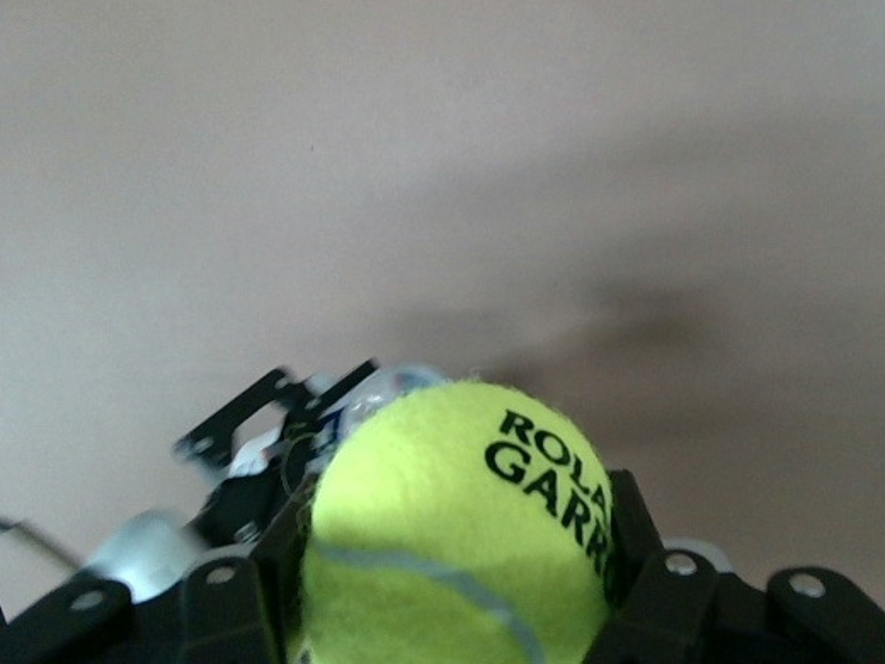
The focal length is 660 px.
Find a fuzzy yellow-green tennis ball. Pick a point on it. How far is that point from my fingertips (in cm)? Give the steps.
Where the fingertips would meet: at (469, 498), depth ≈ 16.4 cm
Fuzzy yellow-green tennis ball: at (462, 537), depth ≈ 10.6 cm
Ahead = object depth − fingertip depth = 10.6 − 16.4 = -5.8 cm
Right of the fingertips ≈ 0.3 cm
Down from the fingertips ≈ -1.5 cm
Distance = √(ahead² + right² + down²) = √((-5.8)² + 0.3² + (-1.5)²) = 6.0 cm
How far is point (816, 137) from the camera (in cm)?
37.7
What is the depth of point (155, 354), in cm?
73.9
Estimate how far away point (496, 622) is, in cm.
10.3
